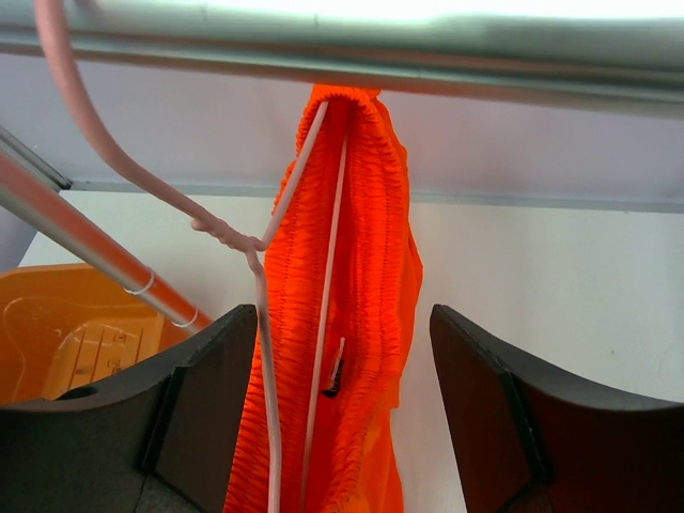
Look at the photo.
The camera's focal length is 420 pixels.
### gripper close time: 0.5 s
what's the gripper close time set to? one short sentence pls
The gripper close time is 0.5 s.

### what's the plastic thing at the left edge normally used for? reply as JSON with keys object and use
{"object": "orange plastic bin", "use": "holding or carrying items"}

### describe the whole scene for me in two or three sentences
A bright orange garment with a gathered elastic waistband hangs on a pink hanger below a metal rail. Two dark gripper fingers are in the foreground on either side of it. An orange plastic bin sits at the left, on a white surface.

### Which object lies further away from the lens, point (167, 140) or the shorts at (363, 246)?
point (167, 140)

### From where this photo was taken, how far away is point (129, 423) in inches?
2.5

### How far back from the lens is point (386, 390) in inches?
10.1

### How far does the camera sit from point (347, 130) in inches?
10.6

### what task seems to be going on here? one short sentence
The robot seems to be handling clothing on a hanger, either putting it on or taking it off.

